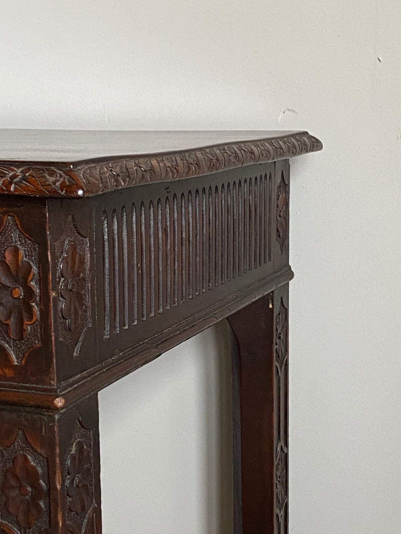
How much farther the carved panel at (180, 247) is than point (79, 454) from the camera: 0.20 m.
Depth comparison of point (300, 96) and point (29, 296): the farther is point (300, 96).
Point (366, 124) has a depth from the camera of 1.80 m.
Between point (300, 96) and the carved panel at (180, 247), the distance is 0.53 m.
